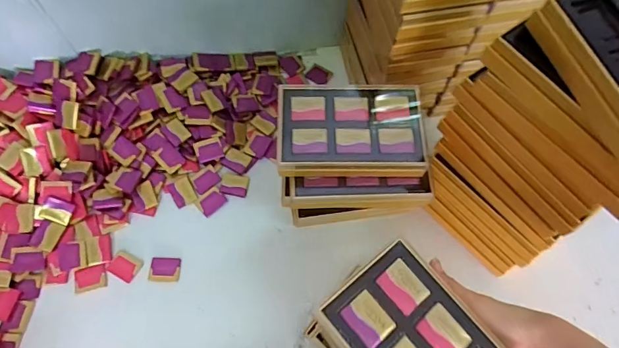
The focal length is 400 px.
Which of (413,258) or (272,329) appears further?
(272,329)

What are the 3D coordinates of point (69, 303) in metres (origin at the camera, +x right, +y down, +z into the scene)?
(-0.323, 0.174, 0.543)

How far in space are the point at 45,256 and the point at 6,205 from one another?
0.091m

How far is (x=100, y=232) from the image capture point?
0.575 m

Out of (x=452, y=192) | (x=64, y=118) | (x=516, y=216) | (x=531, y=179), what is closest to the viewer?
(x=531, y=179)

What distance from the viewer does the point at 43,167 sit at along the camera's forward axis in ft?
1.900

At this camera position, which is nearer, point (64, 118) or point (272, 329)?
point (272, 329)

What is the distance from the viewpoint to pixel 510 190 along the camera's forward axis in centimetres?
43.3

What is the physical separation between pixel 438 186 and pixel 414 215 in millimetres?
75

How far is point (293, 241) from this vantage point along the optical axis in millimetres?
573

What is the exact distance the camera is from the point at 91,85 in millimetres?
601

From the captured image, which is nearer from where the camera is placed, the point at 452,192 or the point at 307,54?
the point at 452,192

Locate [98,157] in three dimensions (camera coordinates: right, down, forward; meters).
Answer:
(-0.312, -0.024, 0.596)

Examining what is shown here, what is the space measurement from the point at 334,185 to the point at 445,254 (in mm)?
230

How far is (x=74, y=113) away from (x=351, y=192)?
16.84 inches

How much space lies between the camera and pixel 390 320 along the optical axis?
13.38 inches

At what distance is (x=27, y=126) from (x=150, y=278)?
0.280 meters

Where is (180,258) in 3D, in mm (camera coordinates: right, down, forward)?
(-182, 118, 569)

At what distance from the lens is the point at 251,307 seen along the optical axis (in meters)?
0.545

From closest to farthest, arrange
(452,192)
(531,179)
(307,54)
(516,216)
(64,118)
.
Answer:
(531,179) → (516,216) → (452,192) → (64,118) → (307,54)

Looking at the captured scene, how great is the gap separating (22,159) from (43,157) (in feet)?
0.086

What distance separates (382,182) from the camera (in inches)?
18.56

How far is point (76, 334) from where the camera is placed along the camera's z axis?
529 millimetres
